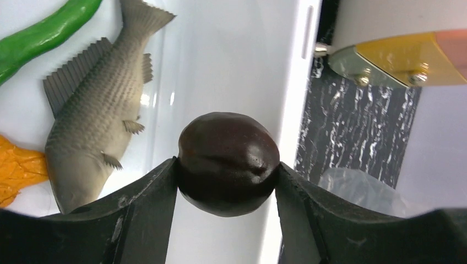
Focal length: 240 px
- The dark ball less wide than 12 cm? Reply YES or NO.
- YES.
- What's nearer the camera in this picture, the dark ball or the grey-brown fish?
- The dark ball.
